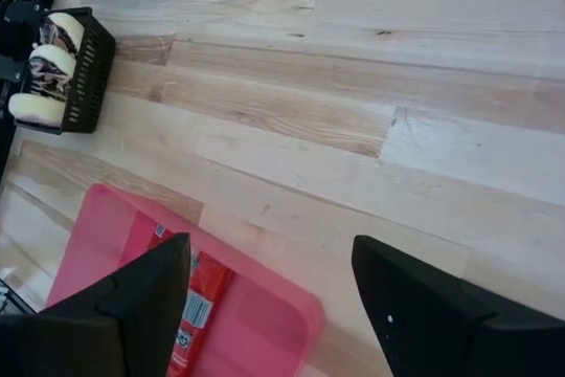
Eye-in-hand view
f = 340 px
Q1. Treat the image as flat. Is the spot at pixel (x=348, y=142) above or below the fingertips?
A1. Above

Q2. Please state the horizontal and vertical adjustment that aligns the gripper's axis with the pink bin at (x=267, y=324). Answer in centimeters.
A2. 1.2 cm right and 16.1 cm down

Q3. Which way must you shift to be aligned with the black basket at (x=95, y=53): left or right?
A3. Left

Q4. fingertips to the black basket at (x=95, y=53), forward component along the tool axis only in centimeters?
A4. ~36.3 cm

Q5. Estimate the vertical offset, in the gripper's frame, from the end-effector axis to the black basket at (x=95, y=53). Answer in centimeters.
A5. 6.7 cm up

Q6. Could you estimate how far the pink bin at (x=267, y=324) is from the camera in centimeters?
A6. ~30.1 cm

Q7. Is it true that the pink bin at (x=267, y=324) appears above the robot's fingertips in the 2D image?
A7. No

